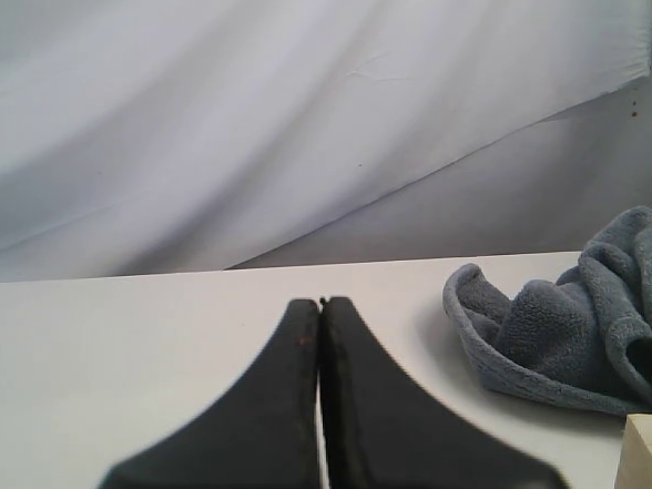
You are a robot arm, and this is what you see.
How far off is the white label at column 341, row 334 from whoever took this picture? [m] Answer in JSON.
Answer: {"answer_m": null}
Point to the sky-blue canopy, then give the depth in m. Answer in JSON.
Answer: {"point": null, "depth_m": null}
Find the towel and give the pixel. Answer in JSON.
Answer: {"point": [561, 326]}
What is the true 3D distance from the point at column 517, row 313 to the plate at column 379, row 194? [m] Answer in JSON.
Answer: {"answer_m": null}
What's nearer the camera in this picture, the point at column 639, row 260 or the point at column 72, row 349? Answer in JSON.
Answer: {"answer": "point at column 639, row 260"}
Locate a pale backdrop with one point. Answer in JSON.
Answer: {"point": [294, 104]}
